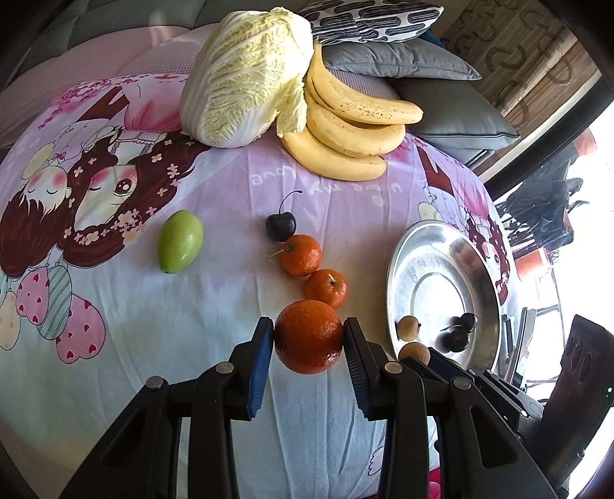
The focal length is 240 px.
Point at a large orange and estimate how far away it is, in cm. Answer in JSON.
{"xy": [307, 335], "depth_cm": 10.9}
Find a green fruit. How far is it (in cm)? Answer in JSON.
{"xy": [180, 241], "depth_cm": 16.4}
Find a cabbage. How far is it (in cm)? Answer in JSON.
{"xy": [250, 68], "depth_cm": 13.4}
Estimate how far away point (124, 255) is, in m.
0.165
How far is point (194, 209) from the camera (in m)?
0.202
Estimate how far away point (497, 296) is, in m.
0.269
